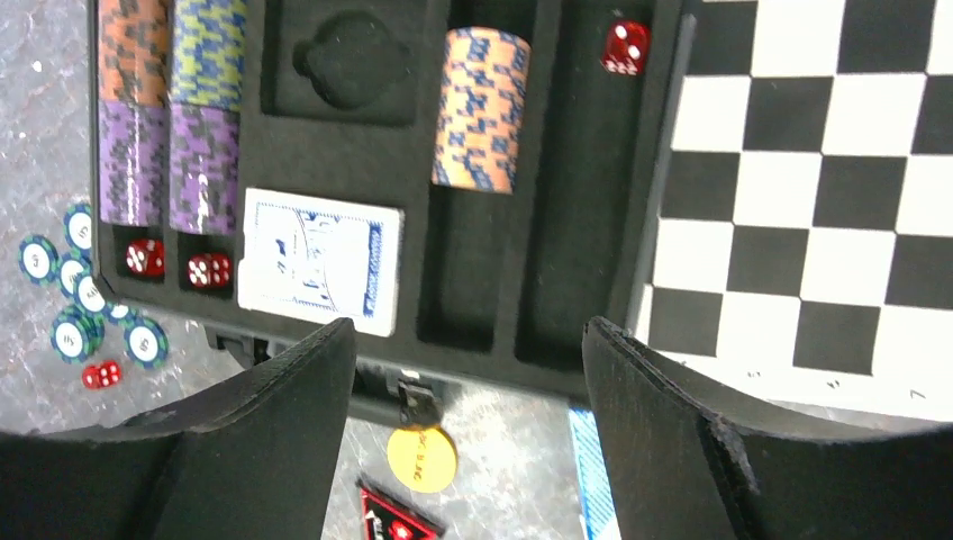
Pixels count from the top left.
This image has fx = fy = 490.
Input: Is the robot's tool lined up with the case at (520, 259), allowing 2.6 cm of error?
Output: No
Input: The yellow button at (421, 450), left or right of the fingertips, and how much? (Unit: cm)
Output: Left 3.3 cm
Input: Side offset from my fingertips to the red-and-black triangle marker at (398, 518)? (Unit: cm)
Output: Left 5.0 cm
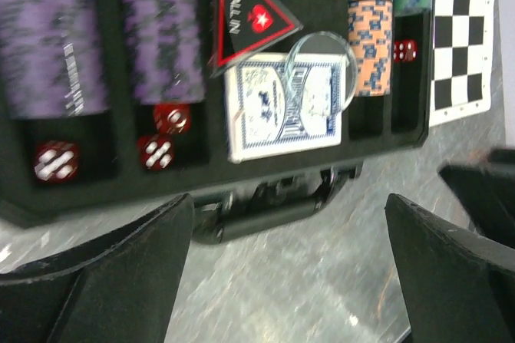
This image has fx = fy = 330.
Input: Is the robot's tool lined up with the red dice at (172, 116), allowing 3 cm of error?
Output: No
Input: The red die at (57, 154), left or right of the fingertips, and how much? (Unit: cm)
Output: Left 11.9 cm
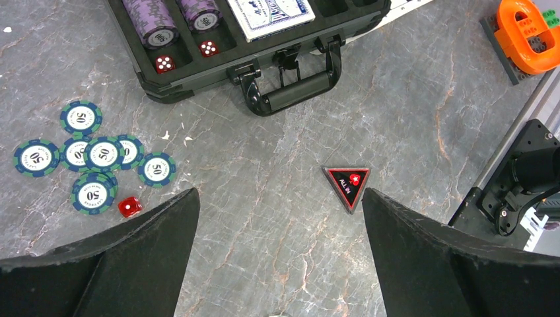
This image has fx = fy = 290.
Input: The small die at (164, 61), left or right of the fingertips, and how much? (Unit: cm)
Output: Left 12.4 cm
